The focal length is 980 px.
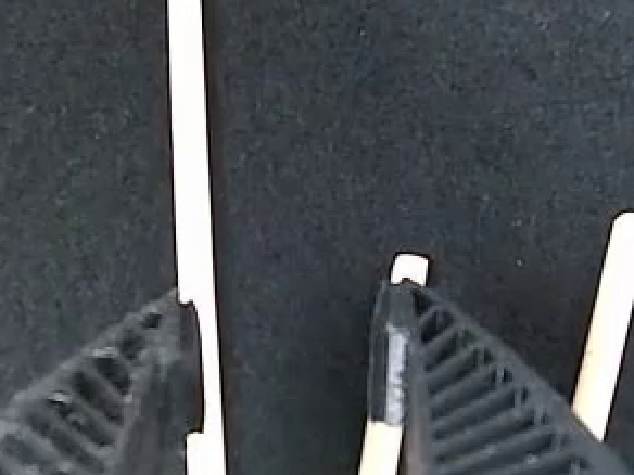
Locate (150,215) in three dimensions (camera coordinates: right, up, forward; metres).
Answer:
(-0.028, 0.004, 0.163)

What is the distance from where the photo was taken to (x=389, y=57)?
6.92 inches

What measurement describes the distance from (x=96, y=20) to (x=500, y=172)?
7.6cm

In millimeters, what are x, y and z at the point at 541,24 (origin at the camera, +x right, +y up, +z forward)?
(41, 39, 181)

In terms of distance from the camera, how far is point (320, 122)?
0.561 ft

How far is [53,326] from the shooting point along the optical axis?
15.7 centimetres

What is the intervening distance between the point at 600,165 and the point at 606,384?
0.038 metres

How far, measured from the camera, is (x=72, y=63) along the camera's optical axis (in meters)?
0.168

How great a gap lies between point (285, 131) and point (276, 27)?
2.0cm

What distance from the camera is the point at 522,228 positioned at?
17.1 centimetres

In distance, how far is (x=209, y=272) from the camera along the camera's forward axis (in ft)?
0.529

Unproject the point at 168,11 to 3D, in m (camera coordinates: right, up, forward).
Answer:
(-0.026, 0.040, 0.172)

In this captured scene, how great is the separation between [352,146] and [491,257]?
3.0 cm

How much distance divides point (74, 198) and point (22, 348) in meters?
0.026

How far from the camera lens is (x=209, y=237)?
0.163m

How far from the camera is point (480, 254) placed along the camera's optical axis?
0.554 ft

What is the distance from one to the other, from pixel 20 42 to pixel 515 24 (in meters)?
0.089

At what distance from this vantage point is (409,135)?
173 mm
